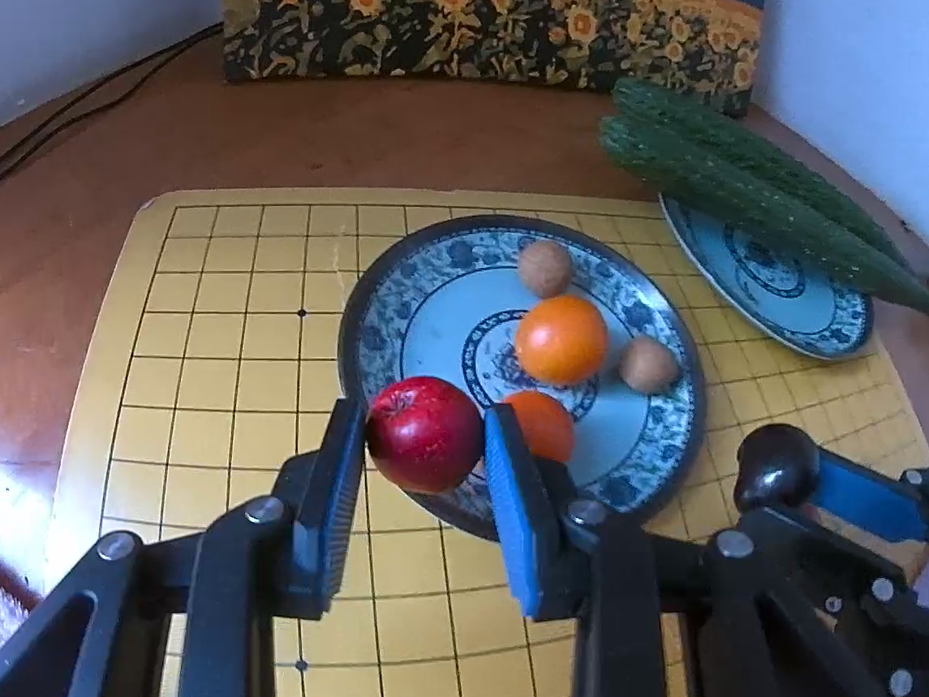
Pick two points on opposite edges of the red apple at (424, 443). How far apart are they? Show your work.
Physical size ≈ 3.0 cm
Edge pixels: (424, 377), (424, 493)
Size in pixels = 493 - 377 = 116 px
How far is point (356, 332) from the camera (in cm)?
18.1
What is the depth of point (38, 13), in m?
0.251
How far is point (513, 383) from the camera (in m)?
0.185
